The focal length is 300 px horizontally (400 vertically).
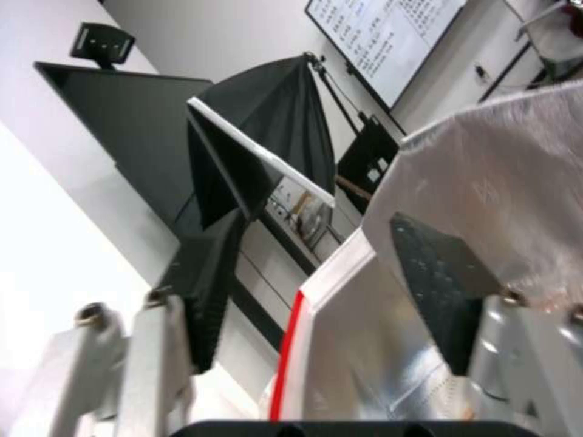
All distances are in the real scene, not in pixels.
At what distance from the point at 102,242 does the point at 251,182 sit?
53.6 centimetres

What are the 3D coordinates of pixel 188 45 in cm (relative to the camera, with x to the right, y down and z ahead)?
(-93.5, -116.4, 262.2)

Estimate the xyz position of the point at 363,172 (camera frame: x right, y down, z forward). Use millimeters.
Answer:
(643, -320, 2699)

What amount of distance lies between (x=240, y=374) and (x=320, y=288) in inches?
25.56

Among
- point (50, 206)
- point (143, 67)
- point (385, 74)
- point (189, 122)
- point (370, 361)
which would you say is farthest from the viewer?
point (385, 74)

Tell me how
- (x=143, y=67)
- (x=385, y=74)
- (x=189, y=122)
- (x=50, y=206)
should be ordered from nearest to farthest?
(x=50, y=206) → (x=189, y=122) → (x=143, y=67) → (x=385, y=74)

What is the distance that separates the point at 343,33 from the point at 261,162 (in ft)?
4.155

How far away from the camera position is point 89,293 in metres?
0.901

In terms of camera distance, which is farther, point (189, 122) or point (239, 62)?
point (239, 62)

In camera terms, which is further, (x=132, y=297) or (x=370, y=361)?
(x=132, y=297)

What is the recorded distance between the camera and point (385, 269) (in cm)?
33.9

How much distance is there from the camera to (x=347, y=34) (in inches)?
85.91

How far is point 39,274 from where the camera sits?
0.919 meters

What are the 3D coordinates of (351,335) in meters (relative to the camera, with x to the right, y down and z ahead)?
(0.068, 0.104, 0.347)

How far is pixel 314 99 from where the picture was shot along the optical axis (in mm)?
1256

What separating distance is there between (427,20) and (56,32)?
2.179 metres

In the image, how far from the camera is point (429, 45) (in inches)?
83.73

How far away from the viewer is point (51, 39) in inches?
45.76

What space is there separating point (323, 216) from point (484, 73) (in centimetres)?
160.5

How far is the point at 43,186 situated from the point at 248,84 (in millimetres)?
730

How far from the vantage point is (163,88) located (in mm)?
1090

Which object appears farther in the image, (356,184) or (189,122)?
(356,184)

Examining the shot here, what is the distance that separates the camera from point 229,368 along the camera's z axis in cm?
88.9
